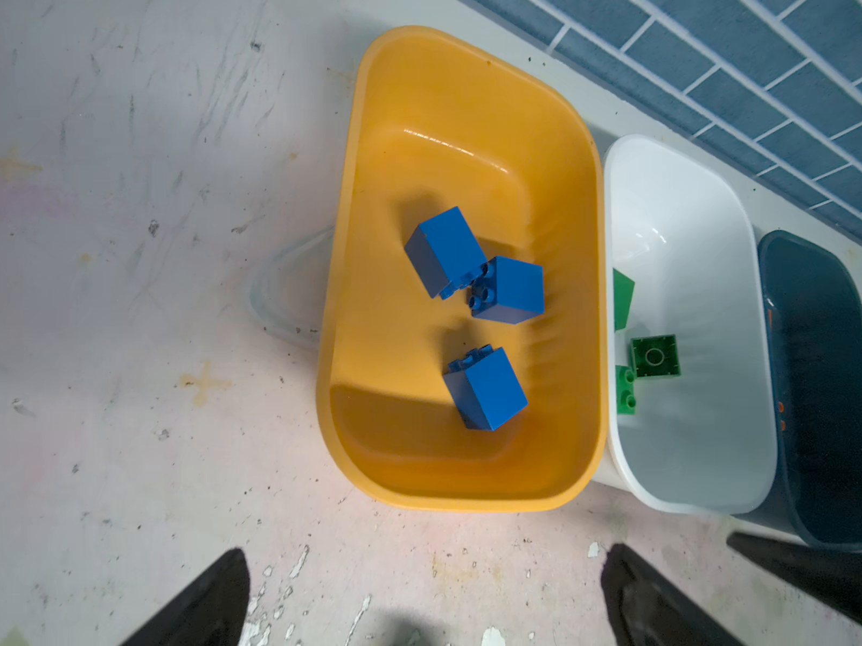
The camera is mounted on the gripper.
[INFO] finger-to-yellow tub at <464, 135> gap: 26 centimeters
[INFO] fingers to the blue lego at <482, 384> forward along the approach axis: 13 centimeters
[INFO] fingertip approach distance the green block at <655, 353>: 20 centimeters
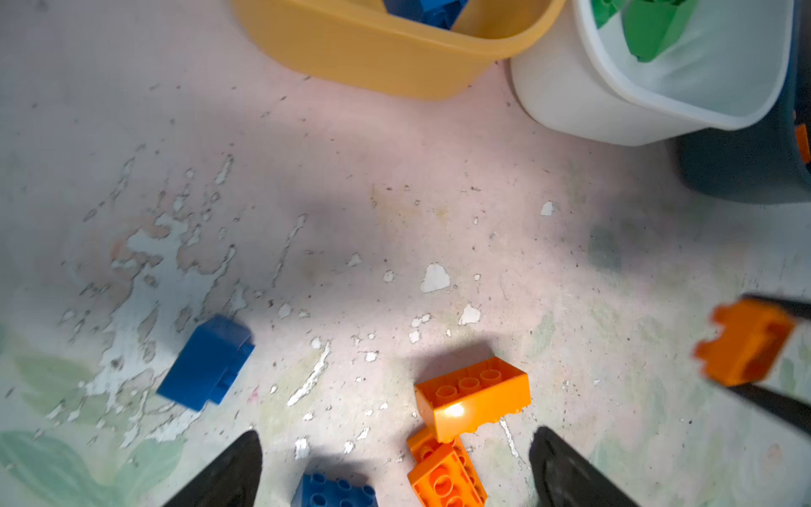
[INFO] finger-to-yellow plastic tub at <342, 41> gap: 15 centimeters
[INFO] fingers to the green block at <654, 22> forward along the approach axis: 19 centimeters
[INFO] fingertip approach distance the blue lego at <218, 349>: 4 centimeters
